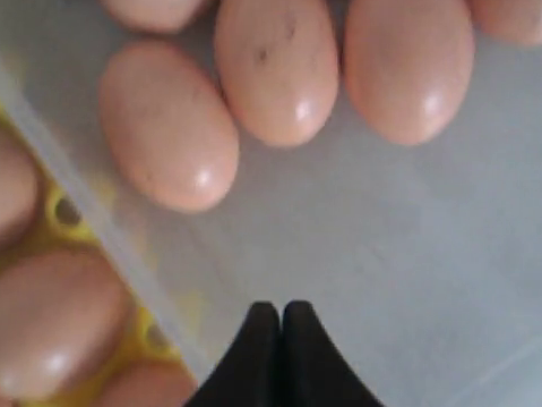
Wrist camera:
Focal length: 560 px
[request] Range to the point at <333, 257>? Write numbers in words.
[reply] twenty-two centimetres
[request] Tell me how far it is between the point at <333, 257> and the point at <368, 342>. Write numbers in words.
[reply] four centimetres
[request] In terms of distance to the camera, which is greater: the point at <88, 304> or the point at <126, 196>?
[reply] the point at <126, 196>
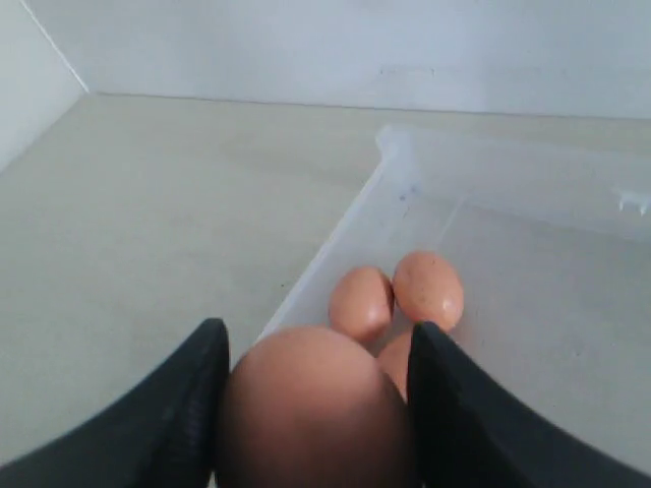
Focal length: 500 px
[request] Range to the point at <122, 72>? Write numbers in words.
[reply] seventy-three centimetres
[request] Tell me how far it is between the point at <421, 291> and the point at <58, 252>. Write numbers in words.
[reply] forty-four centimetres
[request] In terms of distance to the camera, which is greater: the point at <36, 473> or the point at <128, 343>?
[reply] the point at <128, 343>
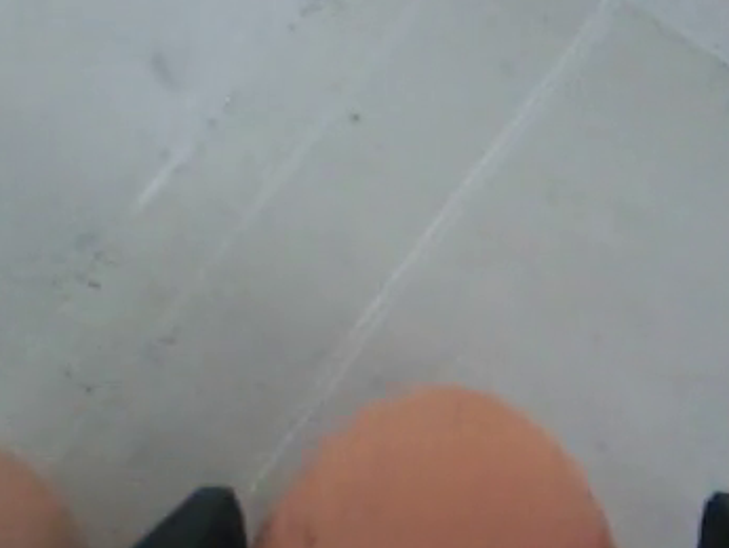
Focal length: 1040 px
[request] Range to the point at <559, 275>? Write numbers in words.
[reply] fifteen centimetres
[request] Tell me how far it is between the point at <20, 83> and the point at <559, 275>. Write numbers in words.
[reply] nine centimetres
